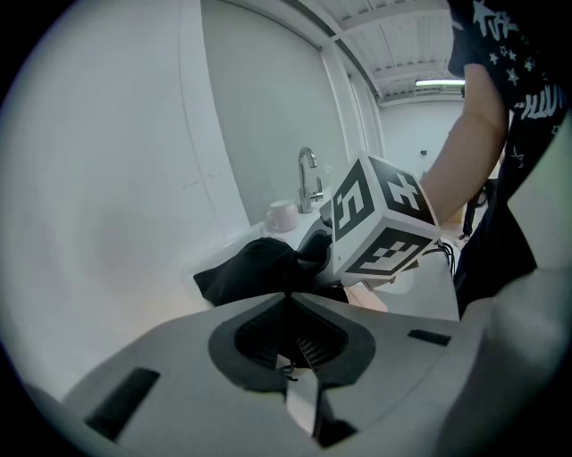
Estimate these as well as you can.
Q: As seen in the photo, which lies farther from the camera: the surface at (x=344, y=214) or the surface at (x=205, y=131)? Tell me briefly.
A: The surface at (x=205, y=131) is the more distant one.
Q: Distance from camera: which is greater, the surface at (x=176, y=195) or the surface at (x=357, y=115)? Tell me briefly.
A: The surface at (x=357, y=115) is the more distant one.
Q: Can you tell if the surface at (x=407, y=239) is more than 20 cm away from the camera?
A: no
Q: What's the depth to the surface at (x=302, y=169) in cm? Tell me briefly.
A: Somewhere near 51 cm.
